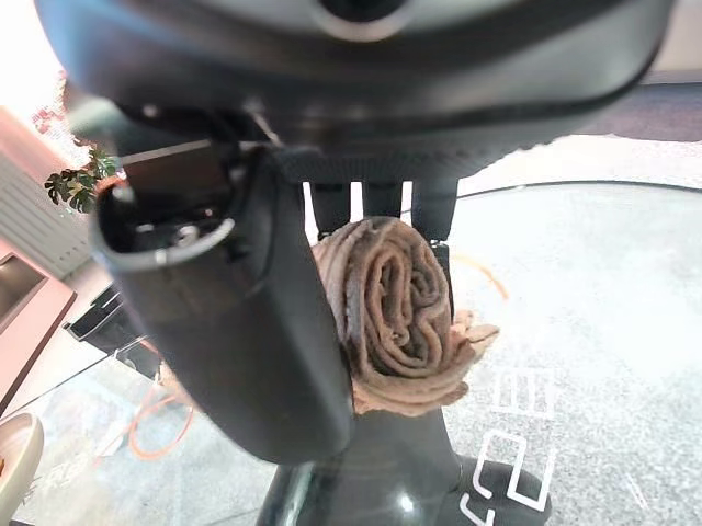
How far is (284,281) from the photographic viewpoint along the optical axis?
6.7cm

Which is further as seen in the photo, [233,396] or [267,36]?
[233,396]

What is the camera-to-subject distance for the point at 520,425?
137 millimetres

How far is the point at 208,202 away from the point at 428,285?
61 millimetres

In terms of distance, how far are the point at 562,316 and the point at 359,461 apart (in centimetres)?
15.6

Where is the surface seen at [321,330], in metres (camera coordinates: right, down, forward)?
(-0.007, 0.014, 0.080)

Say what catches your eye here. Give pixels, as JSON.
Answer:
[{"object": "cloth", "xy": [402, 318]}]

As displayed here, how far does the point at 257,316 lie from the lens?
0.213 ft

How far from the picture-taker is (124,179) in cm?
6.4

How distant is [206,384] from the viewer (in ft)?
0.231

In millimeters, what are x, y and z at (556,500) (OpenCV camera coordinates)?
(85, 94, 135)

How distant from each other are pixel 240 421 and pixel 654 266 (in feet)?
0.878

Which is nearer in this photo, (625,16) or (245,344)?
(625,16)

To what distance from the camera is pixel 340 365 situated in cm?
8.8

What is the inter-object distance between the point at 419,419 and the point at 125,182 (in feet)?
0.397

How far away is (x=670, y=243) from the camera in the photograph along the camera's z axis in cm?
22.8

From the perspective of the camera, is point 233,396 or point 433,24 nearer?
point 433,24

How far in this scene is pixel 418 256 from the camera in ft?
0.309
